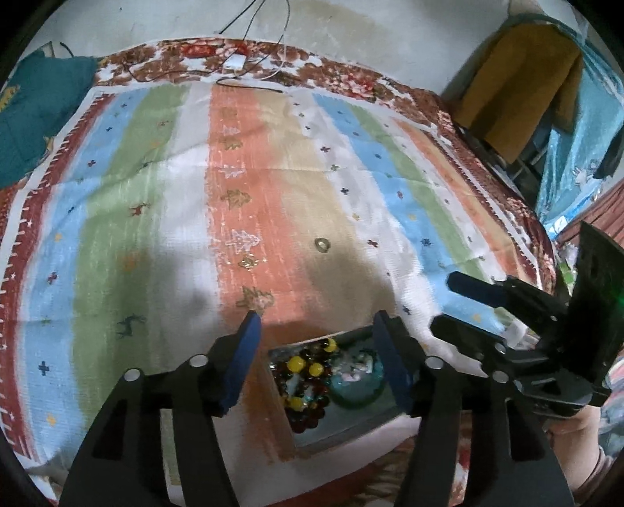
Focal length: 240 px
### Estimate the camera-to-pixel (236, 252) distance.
27.5 centimetres

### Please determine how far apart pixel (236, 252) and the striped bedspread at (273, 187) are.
13.1 centimetres

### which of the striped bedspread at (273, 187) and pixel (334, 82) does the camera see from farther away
Pixel (334, 82)

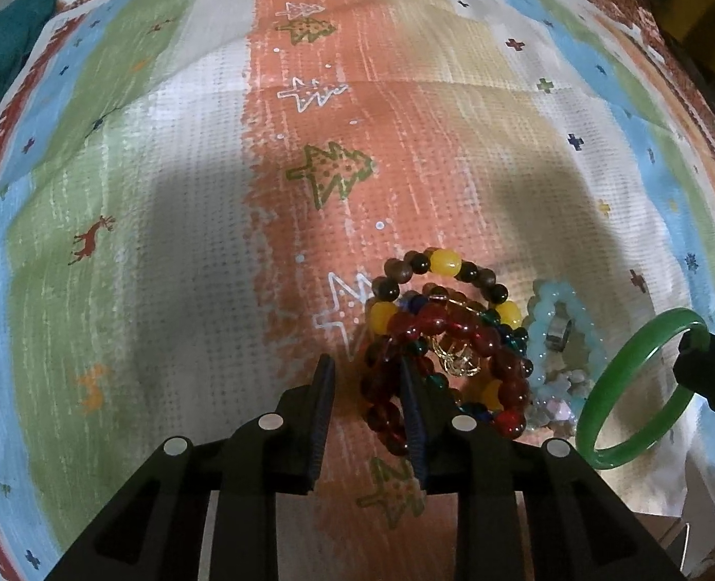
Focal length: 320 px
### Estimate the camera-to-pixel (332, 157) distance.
14.9 centimetres

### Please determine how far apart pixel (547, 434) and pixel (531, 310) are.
6.5 centimetres

